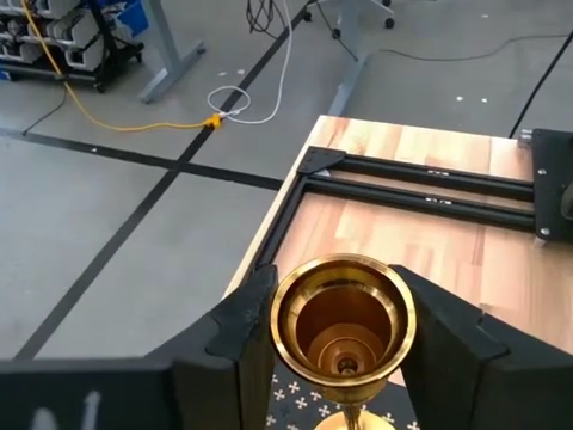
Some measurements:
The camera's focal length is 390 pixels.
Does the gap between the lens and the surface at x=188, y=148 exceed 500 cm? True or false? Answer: false
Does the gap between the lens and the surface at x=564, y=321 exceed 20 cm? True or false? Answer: true
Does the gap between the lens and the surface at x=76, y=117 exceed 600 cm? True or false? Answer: false
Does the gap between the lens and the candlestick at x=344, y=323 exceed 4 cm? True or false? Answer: true
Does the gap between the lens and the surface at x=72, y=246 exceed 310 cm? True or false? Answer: false
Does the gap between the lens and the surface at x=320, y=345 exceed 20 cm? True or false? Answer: false
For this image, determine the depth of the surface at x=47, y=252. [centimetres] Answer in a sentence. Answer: Measured from the camera, the surface at x=47, y=252 is 171 cm away.
